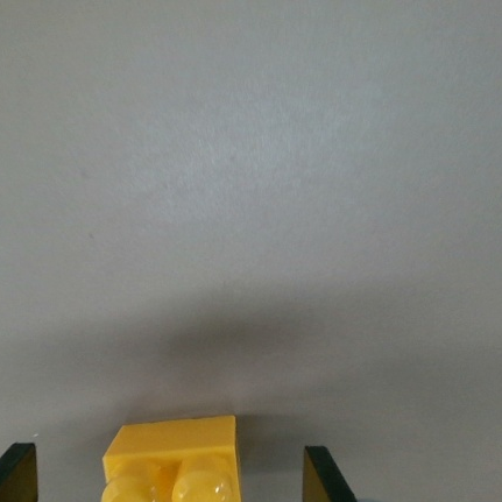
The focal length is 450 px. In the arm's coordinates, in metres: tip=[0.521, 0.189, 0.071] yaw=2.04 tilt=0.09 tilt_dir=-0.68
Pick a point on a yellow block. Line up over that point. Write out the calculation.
Yellow block: pixel (164, 466)
Where the gripper would land: (193, 384)
Offset right in the picture ≈ -0.010 m
Offset up in the picture ≈ -0.027 m
Picture right, in the arm's axes = (cos(yaw), sin(yaw)) = (cos(2.04), sin(2.04)) = (-0.452, 0.892)
Picture up, in the arm's axes = (-sin(yaw), cos(yaw)) = (-0.892, -0.452)
Move = offset right × picture right + offset up × picture up = -0.010 × (-0.452, 0.892) + (-0.027) × (-0.892, -0.452) = (0.029, 0.003) m
New position = tip + move = (0.521, 0.189) + (0.029, 0.003) = (0.550, 0.192) m
Distance to move = √(0.029² + 0.003²) = 0.029 m
Lined up to begin with (within 0.02 m)? 0.029 ≥ 0.02, so no
